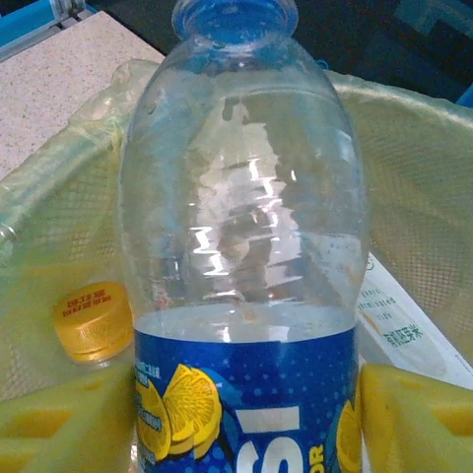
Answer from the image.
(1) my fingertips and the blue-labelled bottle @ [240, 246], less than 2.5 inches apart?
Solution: Yes.
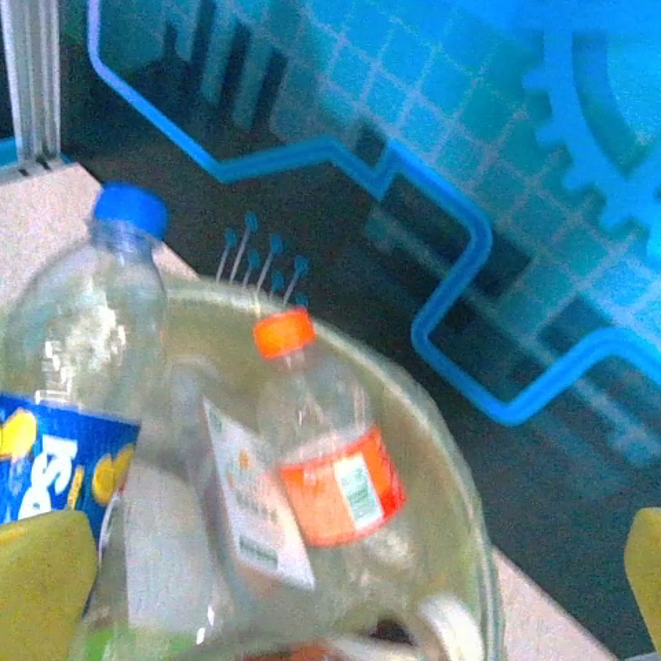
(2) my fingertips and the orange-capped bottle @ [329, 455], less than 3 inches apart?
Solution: No.
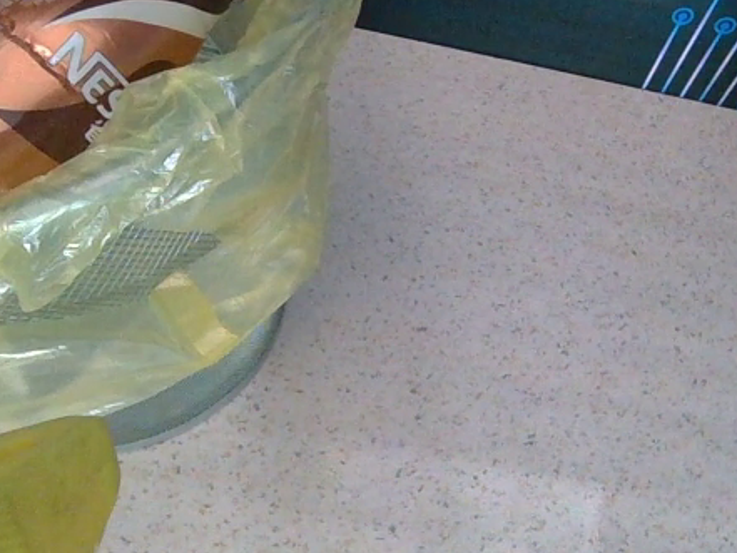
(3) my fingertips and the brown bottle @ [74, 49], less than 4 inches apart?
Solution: No.
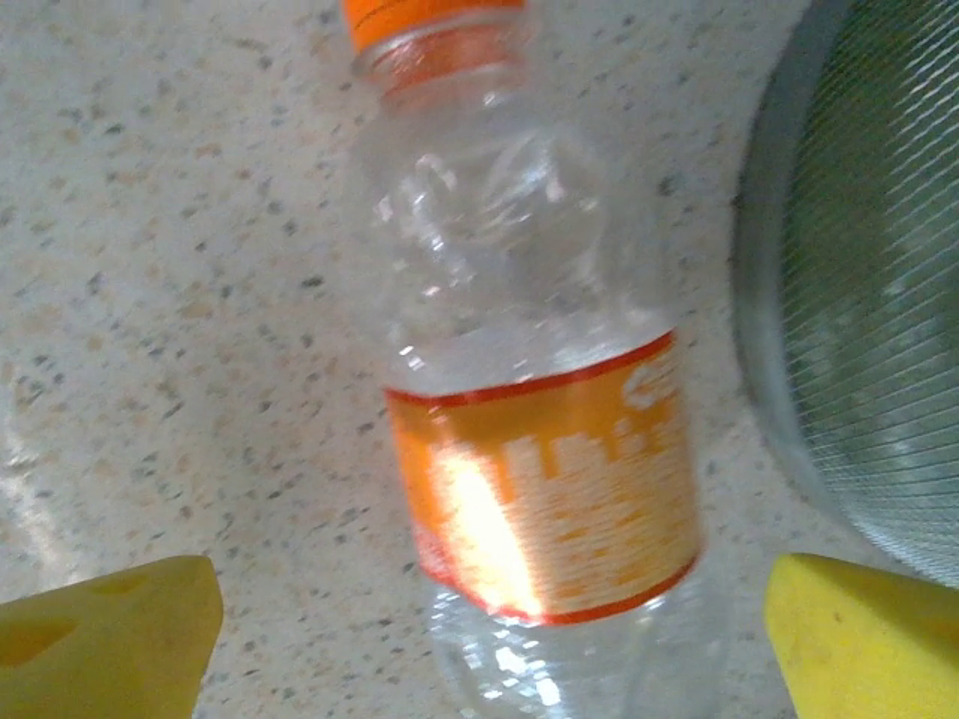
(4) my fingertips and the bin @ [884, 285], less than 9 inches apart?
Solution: Yes.
